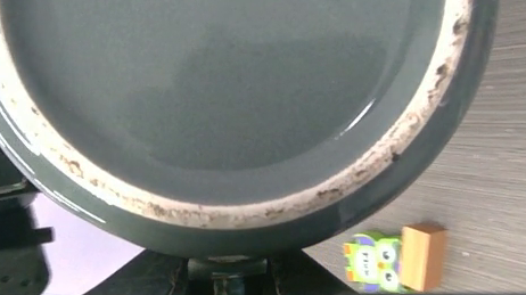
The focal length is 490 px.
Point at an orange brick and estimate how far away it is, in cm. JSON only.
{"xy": [424, 236], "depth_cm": 39.3}
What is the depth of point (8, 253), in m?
0.293
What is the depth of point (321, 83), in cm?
9.4
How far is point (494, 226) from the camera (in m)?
0.367
